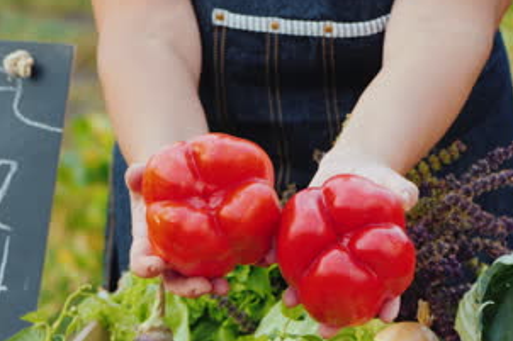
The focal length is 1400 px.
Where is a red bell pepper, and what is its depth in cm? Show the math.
Position in the image: (345, 250)
Opposite edges: (338, 175), (352, 324)
Apparent size = √((352 - 338)² + (324 - 175)²) = 150 px
Real size ≈ 10.3 cm
Distance = focal length · real size / apparent size = 1400 · 10.3 / 150 = 96.1 cm
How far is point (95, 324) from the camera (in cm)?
131.2
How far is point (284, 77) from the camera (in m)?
1.316
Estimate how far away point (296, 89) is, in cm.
132.8
